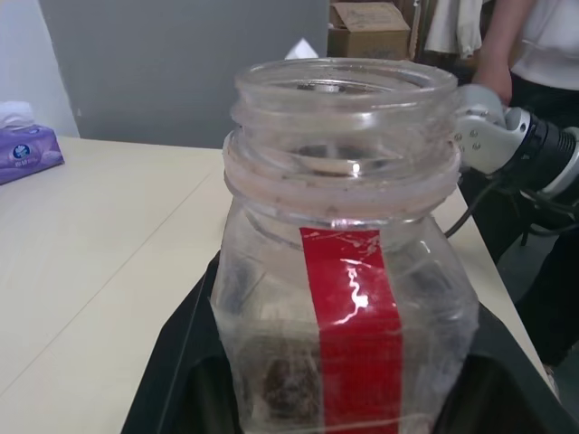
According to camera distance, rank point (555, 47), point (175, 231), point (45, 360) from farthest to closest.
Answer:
point (555, 47), point (175, 231), point (45, 360)

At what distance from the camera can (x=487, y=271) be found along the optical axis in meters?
0.350

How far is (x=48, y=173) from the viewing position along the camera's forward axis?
1.886 feet

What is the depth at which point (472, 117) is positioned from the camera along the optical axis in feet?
0.899

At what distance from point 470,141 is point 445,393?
0.265 metres

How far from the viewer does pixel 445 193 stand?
0.067 metres

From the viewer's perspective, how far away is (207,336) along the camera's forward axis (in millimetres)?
63

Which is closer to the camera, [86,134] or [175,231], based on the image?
[175,231]

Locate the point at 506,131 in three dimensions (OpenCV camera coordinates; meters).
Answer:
(0.168, -0.068, 0.275)

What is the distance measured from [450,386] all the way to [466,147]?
26.5 centimetres

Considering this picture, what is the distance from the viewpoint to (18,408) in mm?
240

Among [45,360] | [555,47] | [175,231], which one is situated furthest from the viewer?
[555,47]

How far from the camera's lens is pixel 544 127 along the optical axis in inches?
10.84

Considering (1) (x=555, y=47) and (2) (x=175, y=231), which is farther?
(1) (x=555, y=47)

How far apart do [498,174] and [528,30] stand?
758 mm

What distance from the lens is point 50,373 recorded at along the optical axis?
0.262 meters

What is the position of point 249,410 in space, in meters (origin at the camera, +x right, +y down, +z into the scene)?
(-0.007, 0.034, 0.063)

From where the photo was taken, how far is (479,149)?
286mm

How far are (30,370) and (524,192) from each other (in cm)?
41.5

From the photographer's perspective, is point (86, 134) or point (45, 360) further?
point (86, 134)

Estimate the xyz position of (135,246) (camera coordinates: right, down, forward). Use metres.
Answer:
(-0.173, 0.031, 0.400)

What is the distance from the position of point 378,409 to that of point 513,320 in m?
0.294

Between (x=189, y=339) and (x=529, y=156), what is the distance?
0.304 m
